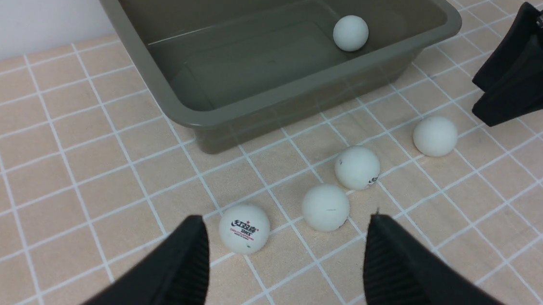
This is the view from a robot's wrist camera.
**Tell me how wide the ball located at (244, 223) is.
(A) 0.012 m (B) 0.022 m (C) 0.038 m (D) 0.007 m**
C

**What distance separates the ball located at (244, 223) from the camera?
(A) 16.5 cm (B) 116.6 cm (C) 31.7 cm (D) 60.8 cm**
C

